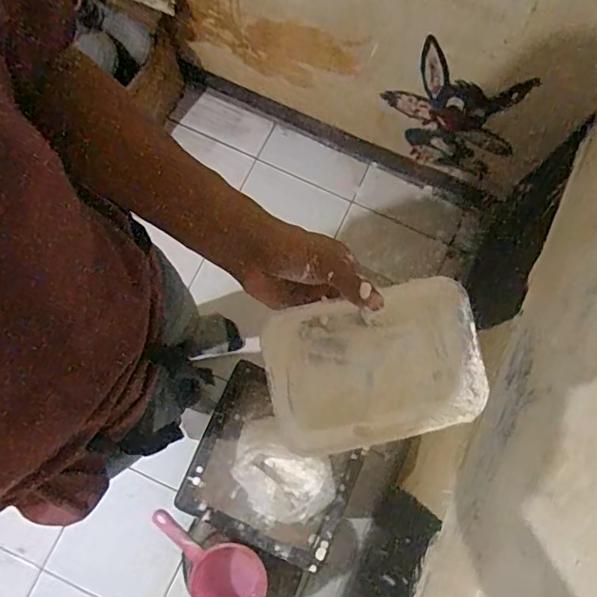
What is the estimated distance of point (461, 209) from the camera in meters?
1.425

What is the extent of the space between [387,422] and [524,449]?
0.364 meters

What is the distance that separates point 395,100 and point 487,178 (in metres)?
0.326

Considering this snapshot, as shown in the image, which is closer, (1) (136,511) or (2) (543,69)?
(2) (543,69)

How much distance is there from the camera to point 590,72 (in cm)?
91.8

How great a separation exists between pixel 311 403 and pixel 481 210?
1.090m

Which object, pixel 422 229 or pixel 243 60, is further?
pixel 422 229

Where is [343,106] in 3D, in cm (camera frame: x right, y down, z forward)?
(10.9, -46.4, 128.0)

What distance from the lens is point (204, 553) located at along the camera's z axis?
99.4 cm

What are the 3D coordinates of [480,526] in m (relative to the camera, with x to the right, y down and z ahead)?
(0.245, 0.308, 0.711)

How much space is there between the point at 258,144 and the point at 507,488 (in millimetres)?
1130

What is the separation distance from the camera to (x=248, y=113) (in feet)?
4.773

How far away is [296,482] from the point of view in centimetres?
94.2

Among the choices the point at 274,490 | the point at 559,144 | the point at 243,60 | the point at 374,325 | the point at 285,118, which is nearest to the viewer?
the point at 374,325

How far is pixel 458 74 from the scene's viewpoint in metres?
1.053

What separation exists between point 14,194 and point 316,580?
1184mm

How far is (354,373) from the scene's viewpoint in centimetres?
46.3

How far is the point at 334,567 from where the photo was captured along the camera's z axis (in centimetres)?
128.0

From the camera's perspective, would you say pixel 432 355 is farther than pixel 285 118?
No

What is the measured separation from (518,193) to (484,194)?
0.292 feet

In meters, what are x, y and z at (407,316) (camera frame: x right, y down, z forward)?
(0.095, 0.016, 0.463)

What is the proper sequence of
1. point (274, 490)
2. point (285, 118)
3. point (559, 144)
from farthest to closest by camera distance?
1. point (285, 118)
2. point (559, 144)
3. point (274, 490)

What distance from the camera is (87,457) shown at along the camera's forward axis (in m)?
0.491
